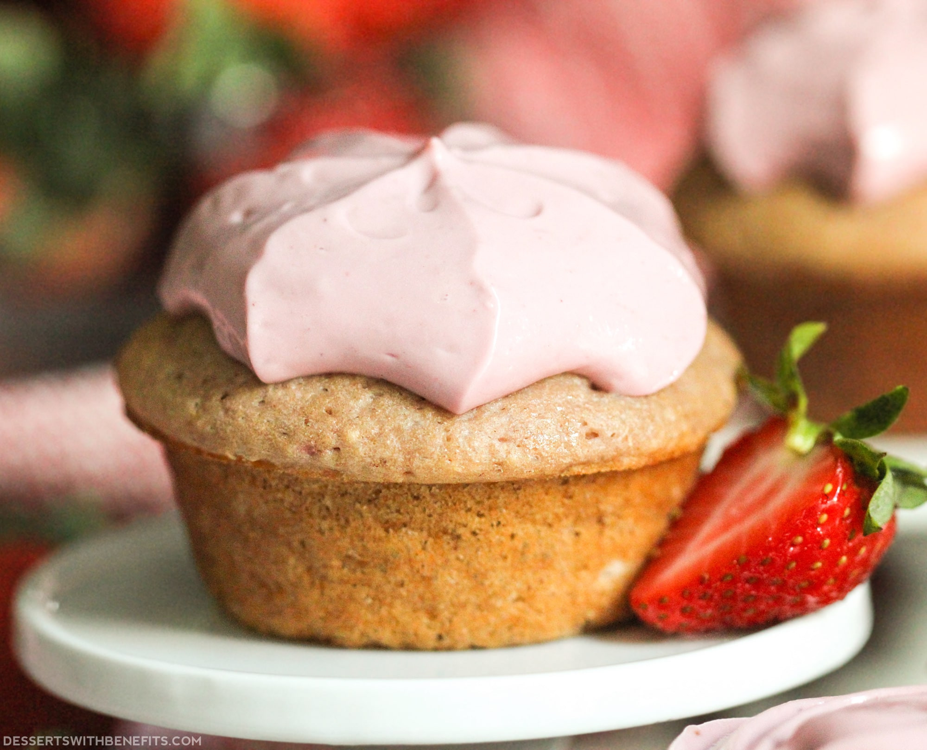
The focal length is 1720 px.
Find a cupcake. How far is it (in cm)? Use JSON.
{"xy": [428, 389], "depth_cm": 20.0}
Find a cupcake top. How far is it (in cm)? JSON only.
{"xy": [409, 422], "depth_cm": 20.1}
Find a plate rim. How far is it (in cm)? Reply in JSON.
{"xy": [422, 697], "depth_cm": 19.5}
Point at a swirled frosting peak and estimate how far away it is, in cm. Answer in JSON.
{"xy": [441, 269], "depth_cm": 20.1}
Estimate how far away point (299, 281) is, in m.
0.203
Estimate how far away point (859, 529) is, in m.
0.204
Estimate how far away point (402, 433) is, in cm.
20.1
